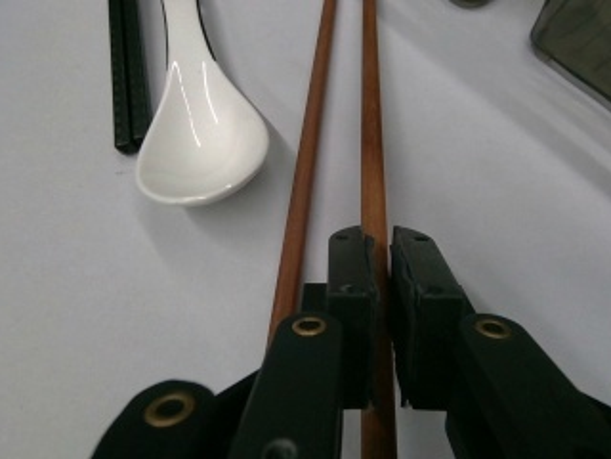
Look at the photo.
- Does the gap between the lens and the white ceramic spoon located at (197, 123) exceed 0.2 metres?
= No.
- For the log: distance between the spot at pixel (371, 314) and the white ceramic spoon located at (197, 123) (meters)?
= 0.101
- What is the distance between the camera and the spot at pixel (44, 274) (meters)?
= 0.137
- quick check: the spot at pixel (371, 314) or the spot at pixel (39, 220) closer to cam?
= spot at pixel (371, 314)
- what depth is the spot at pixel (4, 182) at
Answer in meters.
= 0.155
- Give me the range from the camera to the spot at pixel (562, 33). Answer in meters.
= 0.142
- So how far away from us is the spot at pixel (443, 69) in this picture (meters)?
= 0.157
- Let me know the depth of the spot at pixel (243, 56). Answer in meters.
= 0.171
